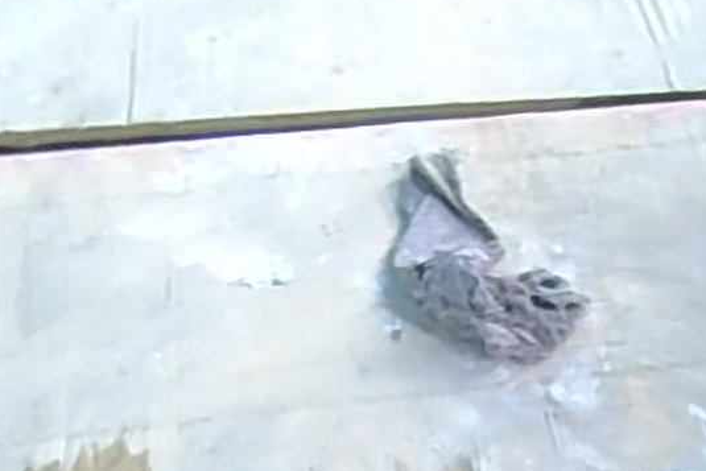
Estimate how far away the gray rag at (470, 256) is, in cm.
76.5
